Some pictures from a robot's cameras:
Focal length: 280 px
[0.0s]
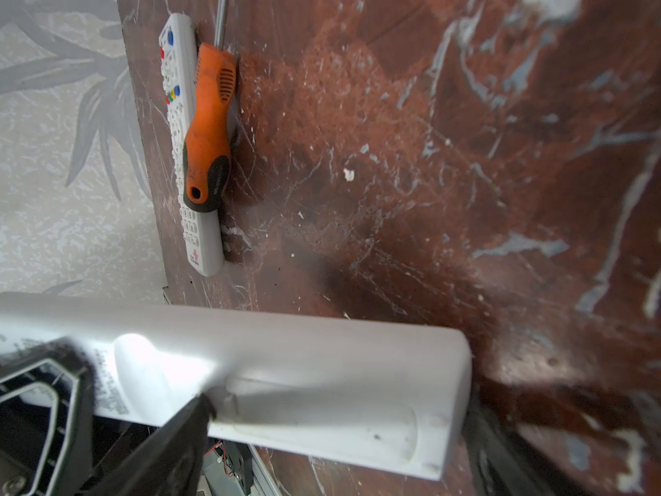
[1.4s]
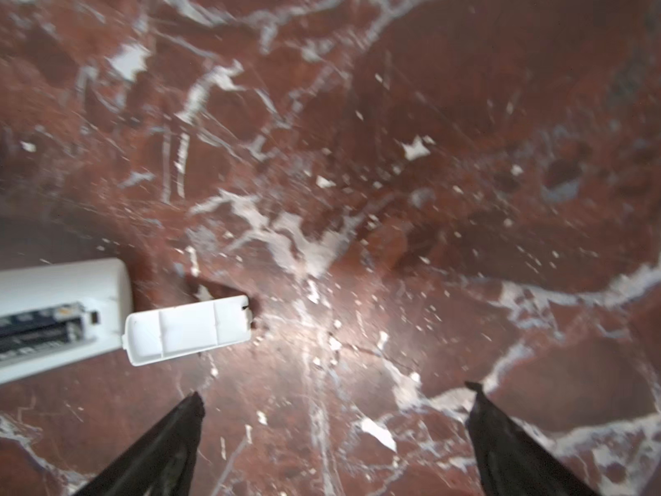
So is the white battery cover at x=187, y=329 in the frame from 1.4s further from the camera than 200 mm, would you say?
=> no
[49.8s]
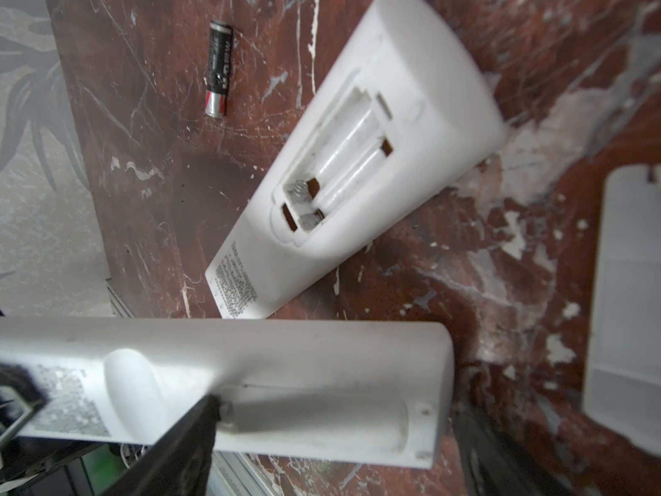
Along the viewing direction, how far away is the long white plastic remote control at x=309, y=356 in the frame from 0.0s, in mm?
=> approx. 84 mm
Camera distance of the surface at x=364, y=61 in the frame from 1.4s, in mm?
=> approx. 140 mm
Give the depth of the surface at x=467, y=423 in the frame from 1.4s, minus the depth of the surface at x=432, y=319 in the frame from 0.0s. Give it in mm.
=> 66 mm
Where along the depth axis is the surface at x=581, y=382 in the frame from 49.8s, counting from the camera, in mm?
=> approx. 75 mm
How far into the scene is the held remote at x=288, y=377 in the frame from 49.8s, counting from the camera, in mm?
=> approx. 87 mm
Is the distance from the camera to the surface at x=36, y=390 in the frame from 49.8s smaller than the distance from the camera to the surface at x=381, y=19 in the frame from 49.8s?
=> no
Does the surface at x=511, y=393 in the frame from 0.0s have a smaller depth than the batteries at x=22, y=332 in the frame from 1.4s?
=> yes
